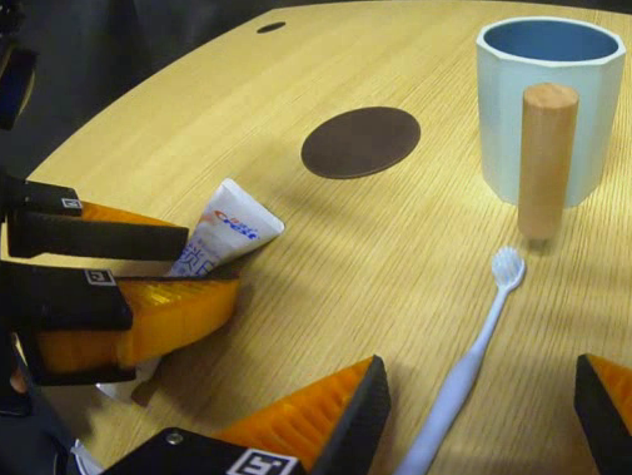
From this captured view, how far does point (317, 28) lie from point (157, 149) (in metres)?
0.327

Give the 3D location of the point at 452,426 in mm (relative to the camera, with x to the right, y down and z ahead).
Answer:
(48, 91, 144)

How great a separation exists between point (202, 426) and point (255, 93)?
0.369 meters

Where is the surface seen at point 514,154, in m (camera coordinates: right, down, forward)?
(0.098, -0.047, 0.179)

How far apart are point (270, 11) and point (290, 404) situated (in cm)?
85.0

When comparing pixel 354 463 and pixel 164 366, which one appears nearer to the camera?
pixel 354 463

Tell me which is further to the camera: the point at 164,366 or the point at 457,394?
the point at 164,366

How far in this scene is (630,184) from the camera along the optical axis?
18.0cm

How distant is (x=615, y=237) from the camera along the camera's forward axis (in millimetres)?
165

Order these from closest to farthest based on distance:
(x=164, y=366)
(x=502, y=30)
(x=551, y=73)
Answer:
(x=551, y=73)
(x=502, y=30)
(x=164, y=366)

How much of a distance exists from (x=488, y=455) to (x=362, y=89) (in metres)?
0.341

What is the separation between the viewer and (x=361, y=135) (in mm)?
297

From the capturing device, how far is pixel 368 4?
57.5 centimetres

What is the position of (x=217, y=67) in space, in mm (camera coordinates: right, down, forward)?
(-170, -271, 543)

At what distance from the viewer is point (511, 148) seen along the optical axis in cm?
17.9

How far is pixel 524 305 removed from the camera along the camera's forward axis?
16.5 centimetres

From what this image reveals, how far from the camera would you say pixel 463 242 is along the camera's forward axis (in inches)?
7.93

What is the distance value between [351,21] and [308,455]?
23.60 inches

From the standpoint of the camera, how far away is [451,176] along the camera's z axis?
23.7 cm

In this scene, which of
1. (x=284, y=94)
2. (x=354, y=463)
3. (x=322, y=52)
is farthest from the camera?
(x=322, y=52)

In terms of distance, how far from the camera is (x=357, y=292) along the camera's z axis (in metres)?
0.205

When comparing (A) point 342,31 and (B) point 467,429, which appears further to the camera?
(A) point 342,31

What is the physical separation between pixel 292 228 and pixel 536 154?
159mm
